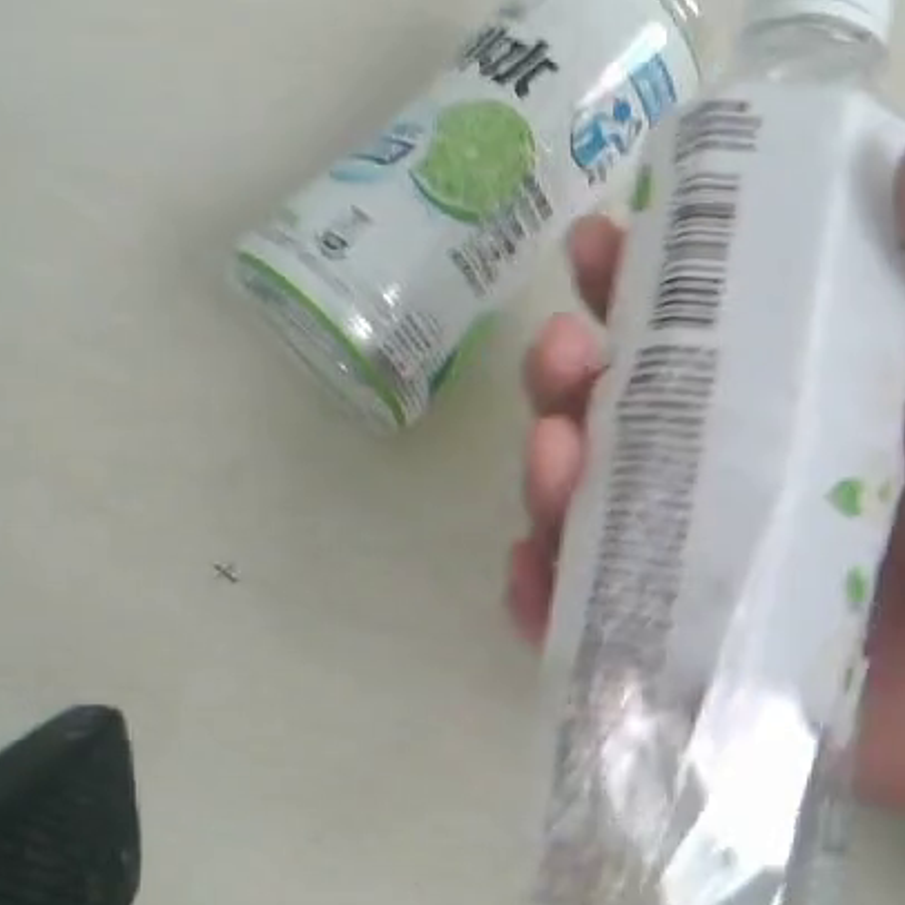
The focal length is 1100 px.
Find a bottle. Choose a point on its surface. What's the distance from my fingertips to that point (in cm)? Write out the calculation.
Where the fingertips would meet: at (527, 775), depth ≈ 12.0 cm
Bottle: at (736, 502), depth ≈ 17.7 cm
Forward = object depth - fingertip depth = 17.7 - 12.0 = 5.7 cm
Right of the fingertips ≈ 3.3 cm
Down from the fingertips ≈ -2.9 cm
Total distance = √(forward² + right² + down²) = √(5.7² + 3.3² + (-2.9)²) = 7.2 cm
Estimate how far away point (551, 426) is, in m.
0.203
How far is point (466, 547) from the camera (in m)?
0.340
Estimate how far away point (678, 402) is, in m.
0.185
